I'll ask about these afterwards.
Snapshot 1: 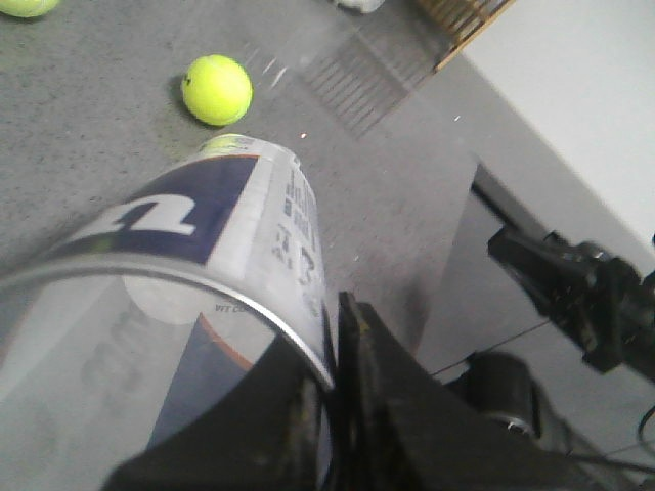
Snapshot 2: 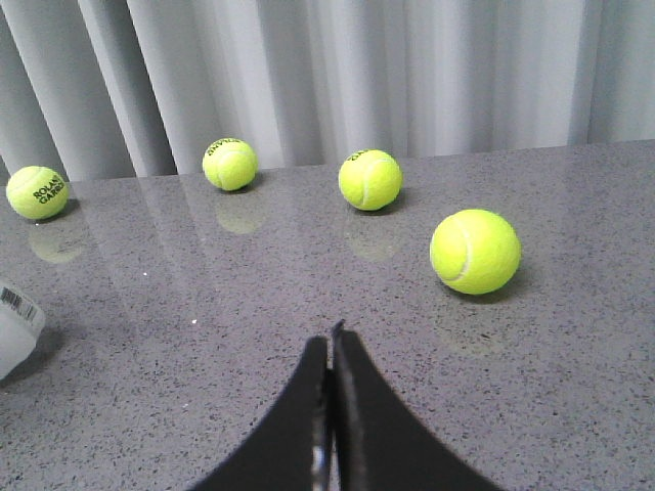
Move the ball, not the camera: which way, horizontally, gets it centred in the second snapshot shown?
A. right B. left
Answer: B.
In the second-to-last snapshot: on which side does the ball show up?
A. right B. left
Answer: B.
